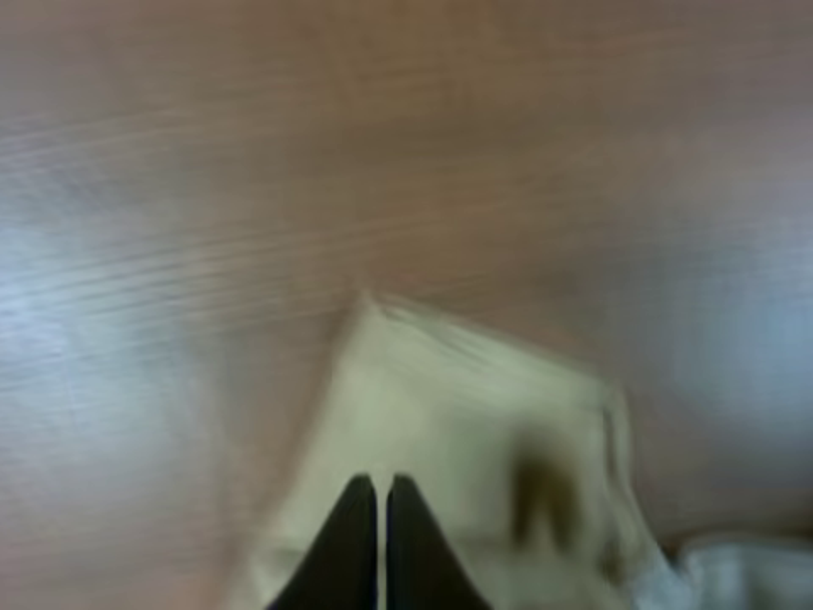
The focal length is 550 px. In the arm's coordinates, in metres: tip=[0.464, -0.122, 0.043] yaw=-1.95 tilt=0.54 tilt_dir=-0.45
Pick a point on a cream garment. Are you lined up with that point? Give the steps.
Cream garment: at (447, 395)
Spot straight below the gripper: (375, 448)
Offset right in the image ≈ 0.019 m
Offset up in the image ≈ 0.014 m
Image right, in the arm's axes = (cos(yaw), sin(yaw)) = (cos(-1.95), sin(-1.95)) = (-0.370, -0.929)
Image up, in the arm's axes = (-sin(yaw), cos(yaw)) = (0.929, -0.370)
Move = offset right · image right + offset up · image up = 0.019 · (-0.370, -0.929) + 0.014 · (0.929, -0.370) = (0.006, -0.023) m
Target = tip + move = (0.464, -0.122) + (0.006, -0.023) = (0.470, -0.145) m
Distance to move = √(0.006² + (-0.023)²) = 0.024 m
Lined up (within 0.02 m)? 0.024 ≥ 0.02, so no
